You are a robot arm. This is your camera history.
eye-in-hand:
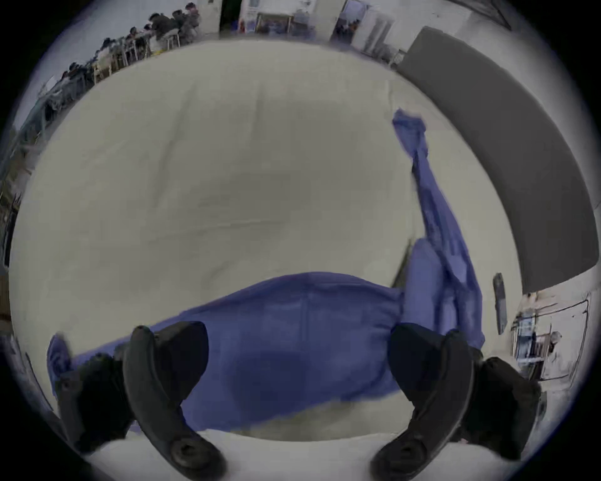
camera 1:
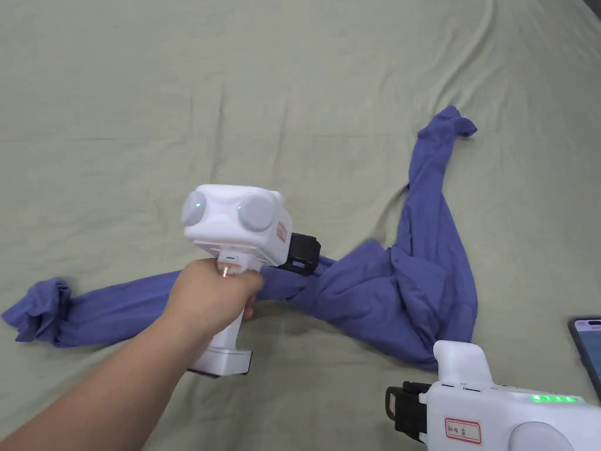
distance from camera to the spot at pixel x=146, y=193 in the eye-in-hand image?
approx. 14.9 centimeters
